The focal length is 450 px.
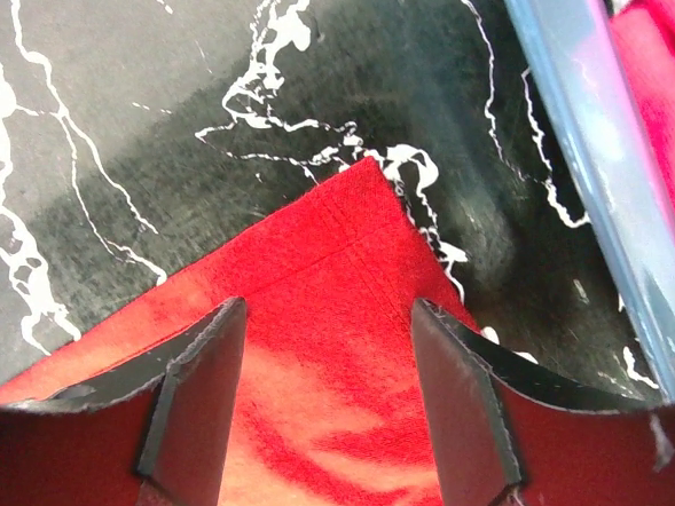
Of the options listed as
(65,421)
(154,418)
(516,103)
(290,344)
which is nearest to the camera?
(65,421)

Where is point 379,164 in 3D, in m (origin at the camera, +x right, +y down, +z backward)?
(0.013, -0.028, -0.142)

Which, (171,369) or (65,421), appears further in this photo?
(171,369)

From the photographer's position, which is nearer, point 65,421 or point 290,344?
point 65,421

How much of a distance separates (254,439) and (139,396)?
0.11m

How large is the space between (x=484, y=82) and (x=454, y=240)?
4.9 centimetres

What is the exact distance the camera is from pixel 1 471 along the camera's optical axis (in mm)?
45

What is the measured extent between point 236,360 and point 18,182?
0.10 metres

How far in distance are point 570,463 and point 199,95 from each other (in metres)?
0.13

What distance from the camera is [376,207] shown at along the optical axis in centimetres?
14.5

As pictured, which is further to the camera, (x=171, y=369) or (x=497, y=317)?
(x=497, y=317)

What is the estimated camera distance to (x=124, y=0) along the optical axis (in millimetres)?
134

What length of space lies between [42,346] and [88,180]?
0.222ft

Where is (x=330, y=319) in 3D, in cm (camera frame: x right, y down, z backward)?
(-0.2, 2.3, -15.6)

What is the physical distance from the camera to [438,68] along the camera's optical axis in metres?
0.13

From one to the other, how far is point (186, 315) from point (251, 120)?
0.235 ft

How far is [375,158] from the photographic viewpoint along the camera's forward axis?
0.14 meters

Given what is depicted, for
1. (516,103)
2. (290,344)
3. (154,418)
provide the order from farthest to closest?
(290,344) > (516,103) > (154,418)

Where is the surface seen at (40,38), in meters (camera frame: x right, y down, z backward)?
(-0.093, -0.067, -0.138)

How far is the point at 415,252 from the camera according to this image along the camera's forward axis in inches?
5.82

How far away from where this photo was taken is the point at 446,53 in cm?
13.3

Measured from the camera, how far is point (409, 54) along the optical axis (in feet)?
0.44

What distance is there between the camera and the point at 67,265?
15.7 cm
